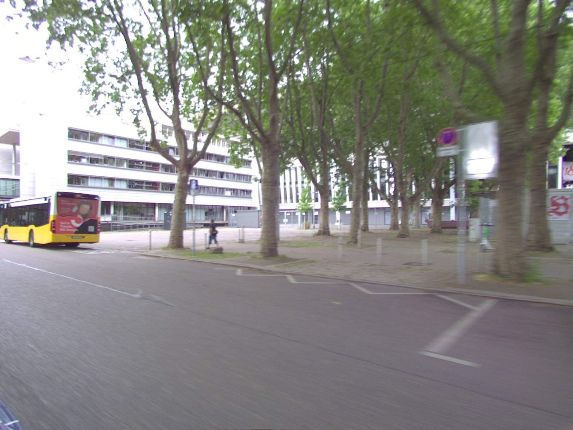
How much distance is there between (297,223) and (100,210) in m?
60.6

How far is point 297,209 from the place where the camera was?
76359 millimetres

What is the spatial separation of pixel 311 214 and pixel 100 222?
3476cm

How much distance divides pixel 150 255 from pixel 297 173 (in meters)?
60.6

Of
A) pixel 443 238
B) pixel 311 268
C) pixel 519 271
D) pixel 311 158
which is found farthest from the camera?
pixel 311 158

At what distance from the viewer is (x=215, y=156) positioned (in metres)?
63.8

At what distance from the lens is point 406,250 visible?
17056 millimetres

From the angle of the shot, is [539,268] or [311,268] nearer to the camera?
[539,268]

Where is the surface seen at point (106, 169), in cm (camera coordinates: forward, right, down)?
(4822, -2492, -613)

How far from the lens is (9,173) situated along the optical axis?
2263 inches

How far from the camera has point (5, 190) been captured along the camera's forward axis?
4995 cm

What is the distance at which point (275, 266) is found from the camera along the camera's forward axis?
1251 centimetres

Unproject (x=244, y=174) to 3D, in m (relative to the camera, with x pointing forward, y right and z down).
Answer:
(69.75, -8.26, -7.71)

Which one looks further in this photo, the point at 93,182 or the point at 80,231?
the point at 93,182

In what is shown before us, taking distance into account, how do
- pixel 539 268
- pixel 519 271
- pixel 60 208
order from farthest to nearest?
pixel 60 208, pixel 539 268, pixel 519 271

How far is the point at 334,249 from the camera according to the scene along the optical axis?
18.4 m

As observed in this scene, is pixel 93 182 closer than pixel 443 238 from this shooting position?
No

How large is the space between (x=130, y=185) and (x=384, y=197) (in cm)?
3671

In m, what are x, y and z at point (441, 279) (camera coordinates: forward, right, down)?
(9.18, 3.85, 1.56)

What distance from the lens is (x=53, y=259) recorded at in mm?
14276

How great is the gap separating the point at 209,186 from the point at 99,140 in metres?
19.7

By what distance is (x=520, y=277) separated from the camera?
831 cm

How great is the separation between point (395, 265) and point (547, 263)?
4385mm
